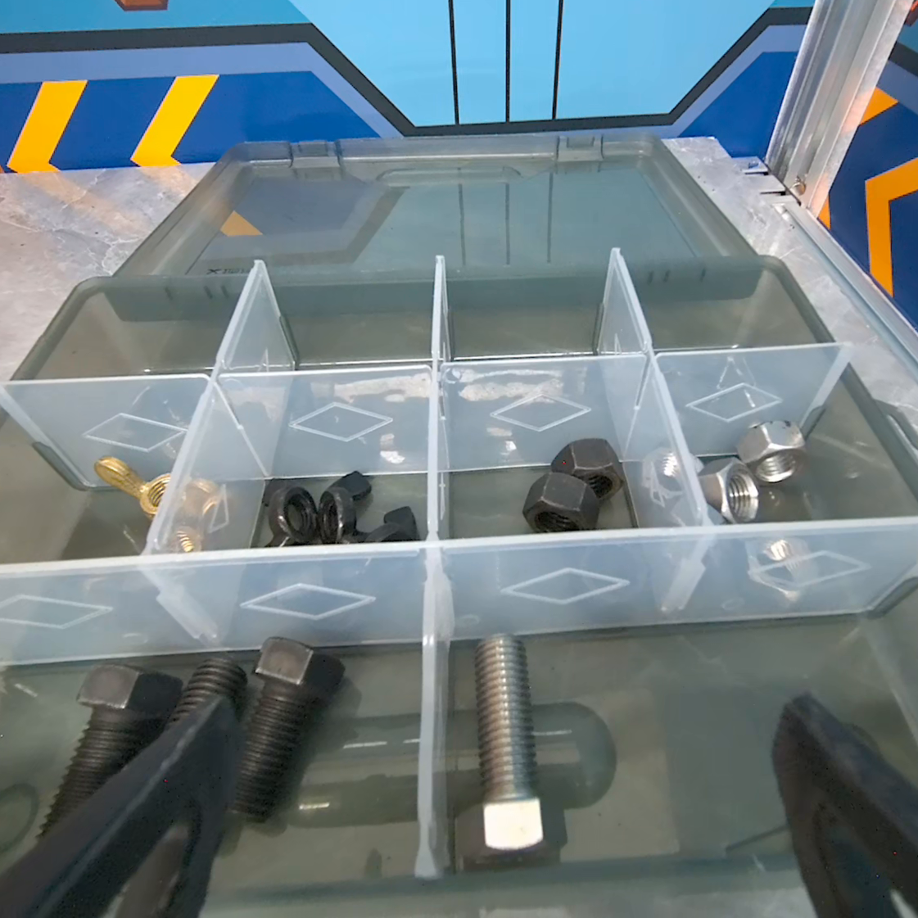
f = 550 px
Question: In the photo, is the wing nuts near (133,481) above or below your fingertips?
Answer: above

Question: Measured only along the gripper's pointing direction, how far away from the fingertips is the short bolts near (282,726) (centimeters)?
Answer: ~3.7 cm

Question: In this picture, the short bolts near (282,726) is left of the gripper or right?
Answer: left

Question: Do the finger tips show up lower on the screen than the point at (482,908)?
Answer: no

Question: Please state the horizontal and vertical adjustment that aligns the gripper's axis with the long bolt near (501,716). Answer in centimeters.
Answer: left: 0.3 cm, then down: 5.1 cm

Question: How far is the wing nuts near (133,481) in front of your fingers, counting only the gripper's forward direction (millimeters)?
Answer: ~109 mm

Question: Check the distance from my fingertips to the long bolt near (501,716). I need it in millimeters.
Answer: ~65 mm

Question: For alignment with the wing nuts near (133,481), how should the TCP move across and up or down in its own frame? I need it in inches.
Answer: left: 5.5 in, then down: 0.9 in

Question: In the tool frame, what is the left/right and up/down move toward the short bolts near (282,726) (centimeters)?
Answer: left: 6.3 cm, then down: 5.2 cm

